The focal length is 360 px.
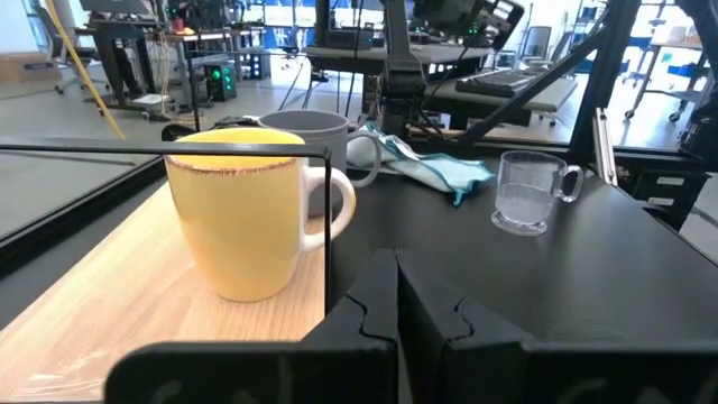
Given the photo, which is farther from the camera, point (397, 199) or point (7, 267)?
point (397, 199)

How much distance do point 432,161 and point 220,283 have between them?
17.63 inches

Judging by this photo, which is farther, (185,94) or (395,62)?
(185,94)

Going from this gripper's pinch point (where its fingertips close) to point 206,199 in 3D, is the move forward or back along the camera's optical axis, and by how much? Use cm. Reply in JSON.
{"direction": "forward", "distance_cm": 9.1}

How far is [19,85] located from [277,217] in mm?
5623

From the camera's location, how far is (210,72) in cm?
365.5

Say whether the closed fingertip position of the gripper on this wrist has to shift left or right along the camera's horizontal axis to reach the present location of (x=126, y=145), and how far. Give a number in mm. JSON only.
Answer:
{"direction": "left", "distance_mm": 95}

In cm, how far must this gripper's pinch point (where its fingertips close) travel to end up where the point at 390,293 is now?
3.5

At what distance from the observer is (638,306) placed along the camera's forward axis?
33.0cm

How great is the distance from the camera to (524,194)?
16.53 inches

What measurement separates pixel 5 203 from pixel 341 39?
220.9 cm

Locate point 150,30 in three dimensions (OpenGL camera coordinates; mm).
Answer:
(-2048, 1697, -3488)

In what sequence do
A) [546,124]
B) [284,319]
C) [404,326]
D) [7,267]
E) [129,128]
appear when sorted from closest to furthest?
[404,326] → [284,319] → [7,267] → [546,124] → [129,128]

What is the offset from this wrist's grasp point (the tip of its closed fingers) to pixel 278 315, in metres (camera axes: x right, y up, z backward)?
(-0.066, -0.055, -0.135)

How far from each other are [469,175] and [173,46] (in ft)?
13.178

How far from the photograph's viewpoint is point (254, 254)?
228 millimetres

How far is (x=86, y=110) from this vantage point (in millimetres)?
3715

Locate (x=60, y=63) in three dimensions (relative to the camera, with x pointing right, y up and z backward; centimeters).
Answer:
(-336.8, 158.8, -400.8)

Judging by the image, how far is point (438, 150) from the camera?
2.352 ft

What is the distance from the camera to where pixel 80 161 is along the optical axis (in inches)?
102.92

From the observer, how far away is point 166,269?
0.285 meters

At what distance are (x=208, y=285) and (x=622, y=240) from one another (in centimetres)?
45.7

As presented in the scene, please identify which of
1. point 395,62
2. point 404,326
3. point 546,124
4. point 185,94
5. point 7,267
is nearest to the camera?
point 404,326

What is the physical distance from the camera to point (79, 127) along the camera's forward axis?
126.57 inches

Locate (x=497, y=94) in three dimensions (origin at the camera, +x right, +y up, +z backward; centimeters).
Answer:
(34.1, 27.9, -90.9)

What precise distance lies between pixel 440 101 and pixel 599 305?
2.469ft

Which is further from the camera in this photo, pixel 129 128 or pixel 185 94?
pixel 185 94
